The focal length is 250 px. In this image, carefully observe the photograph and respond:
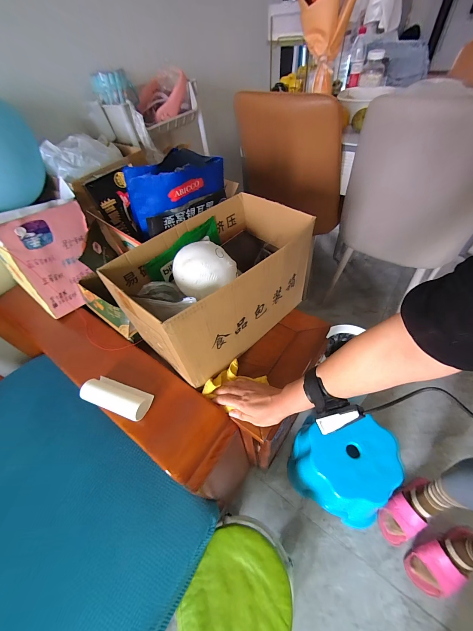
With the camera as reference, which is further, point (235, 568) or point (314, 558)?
point (314, 558)

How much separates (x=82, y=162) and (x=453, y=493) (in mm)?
1249

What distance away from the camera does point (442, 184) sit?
2.231ft

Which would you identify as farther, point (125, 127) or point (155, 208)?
point (125, 127)

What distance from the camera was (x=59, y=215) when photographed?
0.534 metres

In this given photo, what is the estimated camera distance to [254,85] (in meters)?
1.334

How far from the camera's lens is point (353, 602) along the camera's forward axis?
2.241ft

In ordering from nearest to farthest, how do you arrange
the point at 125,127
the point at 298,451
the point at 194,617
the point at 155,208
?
the point at 155,208 → the point at 194,617 → the point at 125,127 → the point at 298,451

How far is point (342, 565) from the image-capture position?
730mm

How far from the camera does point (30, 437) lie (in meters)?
0.669

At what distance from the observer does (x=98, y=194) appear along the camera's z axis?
1.831ft

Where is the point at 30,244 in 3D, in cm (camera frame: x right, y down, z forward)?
(-43.0, -14.7, 51.2)

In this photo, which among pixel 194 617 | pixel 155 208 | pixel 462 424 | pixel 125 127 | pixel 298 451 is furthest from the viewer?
pixel 462 424

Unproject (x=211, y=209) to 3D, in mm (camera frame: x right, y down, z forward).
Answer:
(-53, -226, 522)

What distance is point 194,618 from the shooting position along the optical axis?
1.795 ft

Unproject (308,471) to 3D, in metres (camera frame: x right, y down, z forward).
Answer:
(0.222, 0.478, 0.752)

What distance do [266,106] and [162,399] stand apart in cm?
85.9

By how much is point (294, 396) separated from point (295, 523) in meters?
0.663

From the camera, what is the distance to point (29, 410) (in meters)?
0.693

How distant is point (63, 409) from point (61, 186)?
0.613 meters

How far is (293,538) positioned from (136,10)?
2004 millimetres

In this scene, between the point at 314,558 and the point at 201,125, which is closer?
the point at 314,558

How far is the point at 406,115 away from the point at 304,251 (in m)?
0.462
